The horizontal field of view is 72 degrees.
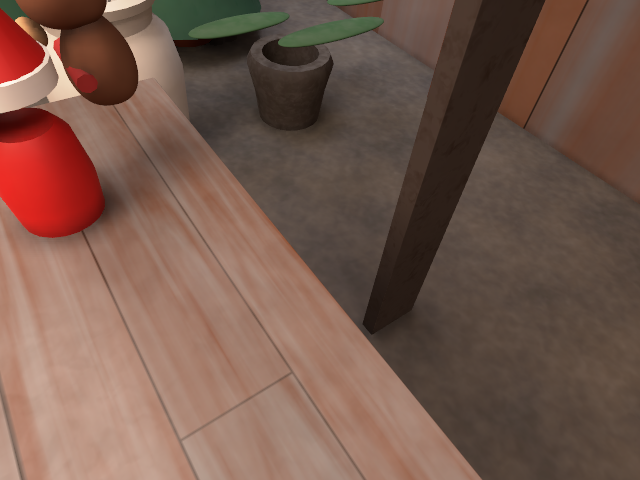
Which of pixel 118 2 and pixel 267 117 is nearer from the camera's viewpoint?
pixel 118 2

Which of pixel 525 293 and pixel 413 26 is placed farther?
pixel 413 26

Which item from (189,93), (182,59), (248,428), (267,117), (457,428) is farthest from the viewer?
(182,59)

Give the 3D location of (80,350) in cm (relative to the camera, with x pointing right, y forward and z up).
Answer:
(-28.4, 52.4, -13.1)

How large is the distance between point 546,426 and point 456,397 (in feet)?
0.867

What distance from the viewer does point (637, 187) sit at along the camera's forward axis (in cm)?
195.6

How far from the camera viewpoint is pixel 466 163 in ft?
3.305

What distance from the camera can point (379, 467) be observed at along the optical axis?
46.4 centimetres

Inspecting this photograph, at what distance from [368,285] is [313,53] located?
1175 mm

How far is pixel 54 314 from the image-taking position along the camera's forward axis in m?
0.552

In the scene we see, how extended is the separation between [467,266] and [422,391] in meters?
0.547

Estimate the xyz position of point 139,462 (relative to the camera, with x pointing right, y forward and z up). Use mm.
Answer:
(-184, 451, -227)

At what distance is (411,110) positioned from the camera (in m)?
2.339

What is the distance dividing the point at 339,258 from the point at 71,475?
1.260 meters

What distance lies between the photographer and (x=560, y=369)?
4.645ft

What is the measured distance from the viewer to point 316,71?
75.63 inches

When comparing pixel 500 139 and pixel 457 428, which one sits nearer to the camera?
pixel 457 428

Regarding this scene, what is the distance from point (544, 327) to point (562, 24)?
4.443 ft

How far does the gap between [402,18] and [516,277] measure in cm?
182.4

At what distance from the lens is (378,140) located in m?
2.144

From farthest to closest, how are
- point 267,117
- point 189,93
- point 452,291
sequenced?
point 189,93
point 267,117
point 452,291

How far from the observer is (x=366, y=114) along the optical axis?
7.489ft

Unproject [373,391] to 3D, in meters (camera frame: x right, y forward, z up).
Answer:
(0.063, 0.518, -0.177)
